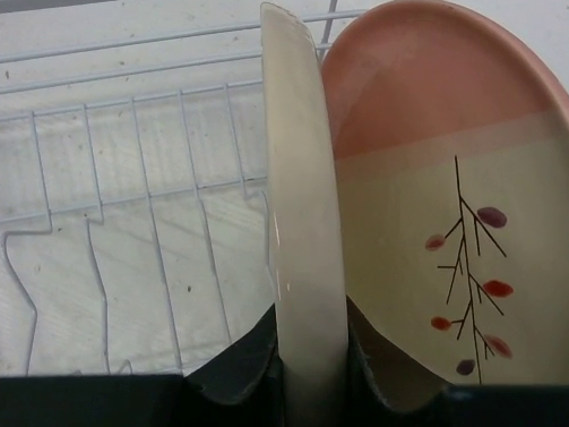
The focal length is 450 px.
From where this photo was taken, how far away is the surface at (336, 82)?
181 mm
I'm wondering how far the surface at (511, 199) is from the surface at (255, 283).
197 mm
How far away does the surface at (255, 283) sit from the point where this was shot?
305 mm
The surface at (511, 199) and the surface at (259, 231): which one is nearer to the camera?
the surface at (511, 199)
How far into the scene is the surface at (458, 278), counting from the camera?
169 mm
